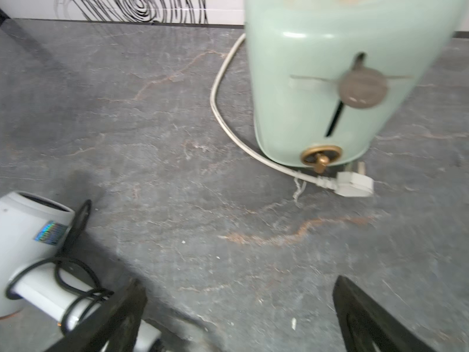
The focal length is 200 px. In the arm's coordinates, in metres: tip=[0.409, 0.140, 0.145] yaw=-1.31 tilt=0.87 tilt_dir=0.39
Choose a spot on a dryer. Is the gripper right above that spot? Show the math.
Dryer: pixel (10, 238)
Going straight down, the gripper lands at: (259, 273)
Gap right in the picture: about -0.251 m
Gap up in the picture: about 0.031 m
Picture right, in the arm's axes = (cos(yaw), sin(yaw)) = (cos(-1.31), sin(-1.31)) = (0.258, -0.966)
Picture up, in the arm's axes = (-sin(yaw), cos(yaw)) = (0.966, 0.258)
Move = gap right * picture right + gap up * picture up = -0.251 * (0.258, -0.966) + 0.031 * (0.966, 0.258) = (-0.035, 0.250) m
Goal = tip + move = (0.409, 0.140) + (-0.035, 0.250) = (0.374, 0.390) m
Distance to move = sqrt((-0.035)^2 + 0.250^2) = 0.252 m
Lined up (within 0.02 m)? 0.252 >= 0.02, so no
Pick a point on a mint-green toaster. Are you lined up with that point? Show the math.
Mint-green toaster: pixel (329, 91)
Going straight down, the gripper lands at: (259, 273)
Gap right in the picture: about 0.058 m
Gap up in the picture: about 0.107 m
Picture right, in the arm's axes = (cos(yaw), sin(yaw)) = (cos(-1.31), sin(-1.31)) = (0.258, -0.966)
Picture up, in the arm's axes = (-sin(yaw), cos(yaw)) = (0.966, 0.258)
Move = gap right * picture right + gap up * picture up = 0.058 * (0.258, -0.966) + 0.107 * (0.966, 0.258) = (0.118, -0.028) m
Goal = tip + move = (0.409, 0.140) + (0.118, -0.028) = (0.527, 0.112) m
Distance to move = sqrt(0.118^2 + (-0.028)^2) = 0.121 m
Lined up (within 0.02 m)? 0.121 >= 0.02, so no
